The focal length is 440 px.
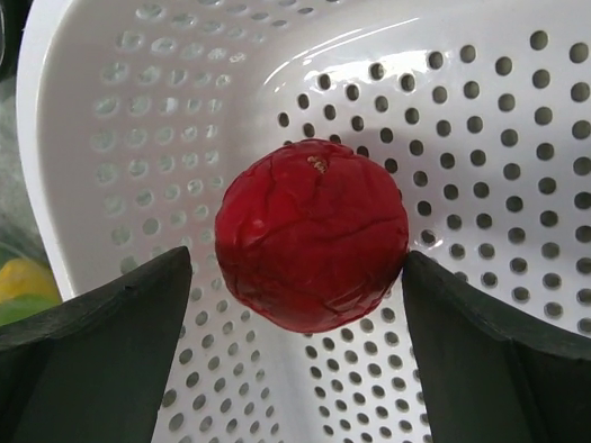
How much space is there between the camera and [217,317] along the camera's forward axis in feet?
0.649

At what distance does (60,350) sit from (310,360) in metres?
0.162

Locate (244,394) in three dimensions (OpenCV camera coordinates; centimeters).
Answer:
(-2.4, 8.2, 21.3)

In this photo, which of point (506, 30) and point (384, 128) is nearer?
point (506, 30)

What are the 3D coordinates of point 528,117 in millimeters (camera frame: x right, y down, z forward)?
(77, -34, 141)

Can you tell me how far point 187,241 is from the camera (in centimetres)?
18.3

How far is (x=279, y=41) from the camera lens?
0.163 m

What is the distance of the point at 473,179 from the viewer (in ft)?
0.513

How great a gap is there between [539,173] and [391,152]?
5.2cm

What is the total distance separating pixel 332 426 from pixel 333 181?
0.517 ft

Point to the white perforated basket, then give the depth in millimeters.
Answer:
[133,72], 138 millimeters

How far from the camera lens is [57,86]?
12.4 cm

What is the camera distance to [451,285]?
108 millimetres

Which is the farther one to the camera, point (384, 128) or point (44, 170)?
point (384, 128)

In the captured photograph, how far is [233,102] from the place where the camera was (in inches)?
7.19

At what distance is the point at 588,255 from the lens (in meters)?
0.148

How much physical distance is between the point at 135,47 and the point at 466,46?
0.344 feet

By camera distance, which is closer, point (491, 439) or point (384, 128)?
point (491, 439)
